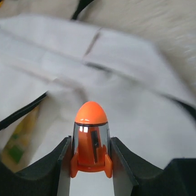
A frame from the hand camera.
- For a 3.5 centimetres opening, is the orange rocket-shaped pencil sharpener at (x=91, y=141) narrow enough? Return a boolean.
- true
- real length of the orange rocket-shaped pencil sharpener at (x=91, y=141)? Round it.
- about 4 centimetres
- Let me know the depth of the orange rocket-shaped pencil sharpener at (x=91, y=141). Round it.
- about 12 centimetres
